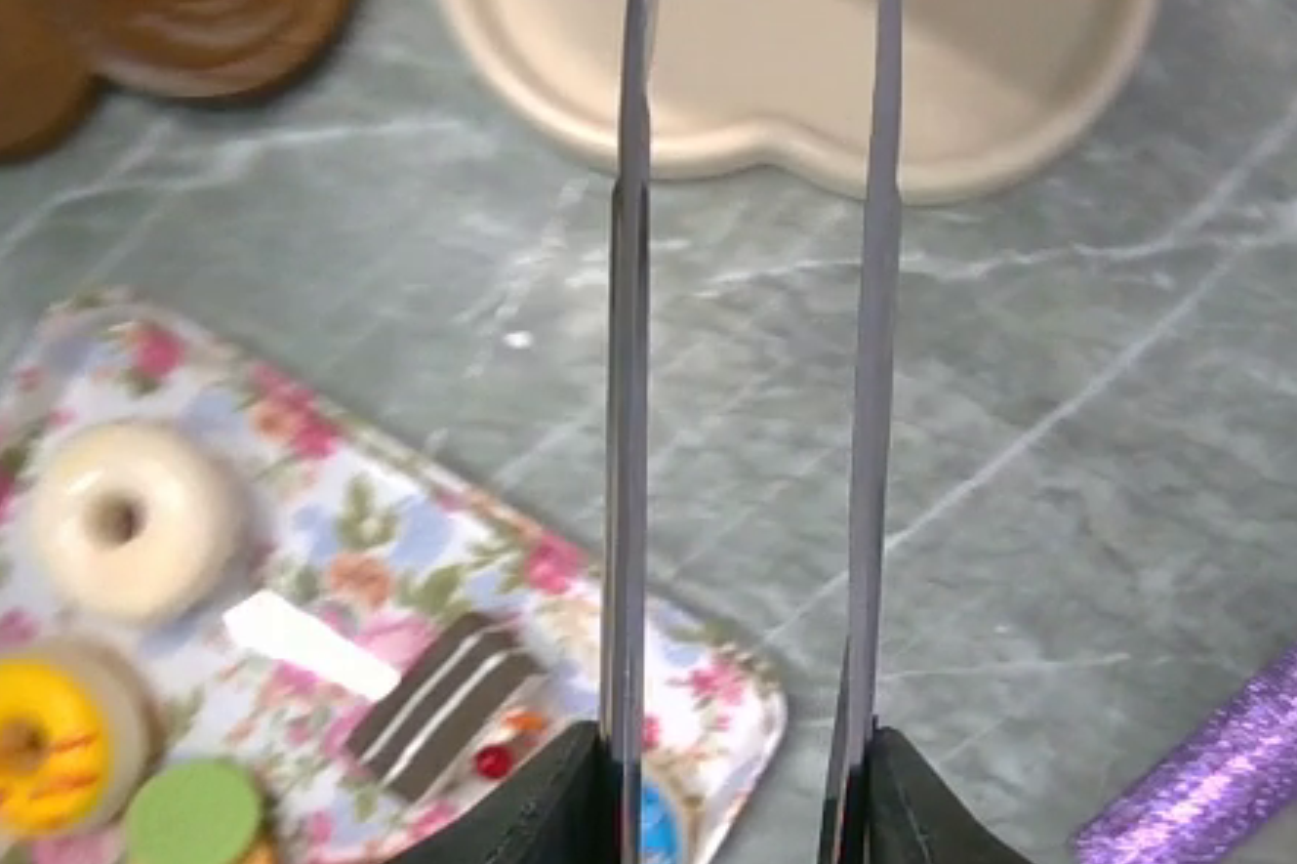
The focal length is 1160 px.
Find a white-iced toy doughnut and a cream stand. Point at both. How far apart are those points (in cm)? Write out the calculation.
White-iced toy doughnut: at (130, 508), depth ≈ 39.1 cm
Cream stand: at (1034, 4), depth ≈ 39.7 cm
Difference across the image ≈ 35.7 cm
Depth difference = 39.7 − 39.1 = 0.6 cm
Total distance = √(difference across the image² + depth difference²) = √(35.7² + 0.6²) = 35.7 cm
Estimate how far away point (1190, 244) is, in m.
0.408
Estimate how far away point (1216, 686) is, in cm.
41.6
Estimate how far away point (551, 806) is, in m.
0.113
